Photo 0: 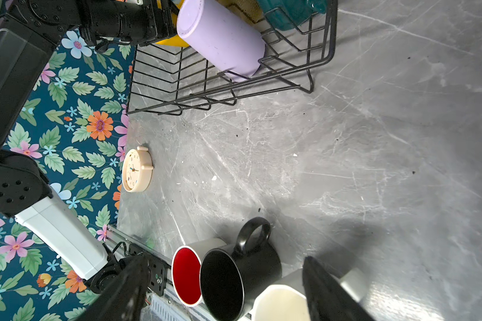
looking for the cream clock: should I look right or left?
left

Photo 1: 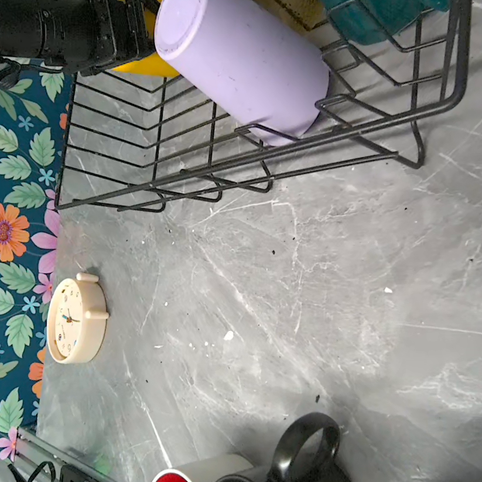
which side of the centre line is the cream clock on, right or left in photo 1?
left

